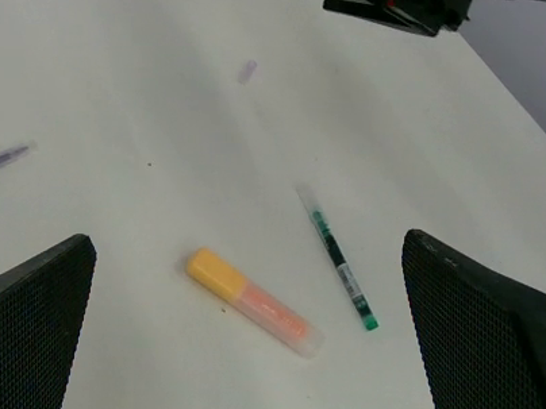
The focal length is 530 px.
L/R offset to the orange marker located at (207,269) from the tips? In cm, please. About 3 cm left, I think.
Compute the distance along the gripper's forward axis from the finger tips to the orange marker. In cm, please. I'd say 12 cm.
